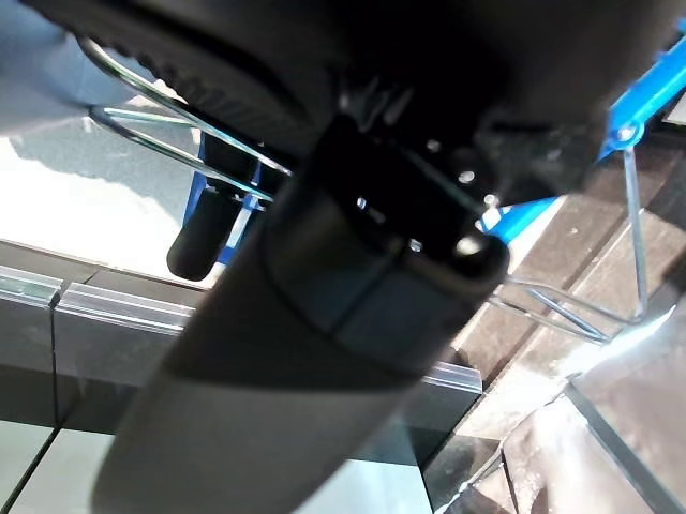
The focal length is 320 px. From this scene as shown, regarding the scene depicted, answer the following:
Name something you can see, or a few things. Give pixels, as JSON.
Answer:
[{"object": "wire handle", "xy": [183, 119]}]

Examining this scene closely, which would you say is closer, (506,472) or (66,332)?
(66,332)

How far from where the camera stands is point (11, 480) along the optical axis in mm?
527

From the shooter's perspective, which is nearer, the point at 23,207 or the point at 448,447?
the point at 23,207

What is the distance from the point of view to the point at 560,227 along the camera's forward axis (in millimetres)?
660

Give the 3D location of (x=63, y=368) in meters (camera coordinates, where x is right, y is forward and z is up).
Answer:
(-0.487, 0.549, -0.166)

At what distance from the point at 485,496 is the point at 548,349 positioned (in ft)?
1.460

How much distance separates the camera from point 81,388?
57.5 centimetres

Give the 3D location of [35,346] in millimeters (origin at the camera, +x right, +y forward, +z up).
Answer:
(-509, 519, -121)

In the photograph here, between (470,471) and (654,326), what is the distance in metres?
0.577

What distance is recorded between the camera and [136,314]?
530 mm

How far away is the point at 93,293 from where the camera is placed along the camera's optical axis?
1.739 feet

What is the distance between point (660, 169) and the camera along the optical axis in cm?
49.9

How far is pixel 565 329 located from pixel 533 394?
0.197m

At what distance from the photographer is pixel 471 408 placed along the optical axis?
0.746m

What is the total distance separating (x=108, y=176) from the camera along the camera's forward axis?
0.548 metres

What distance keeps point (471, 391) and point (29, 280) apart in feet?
2.772
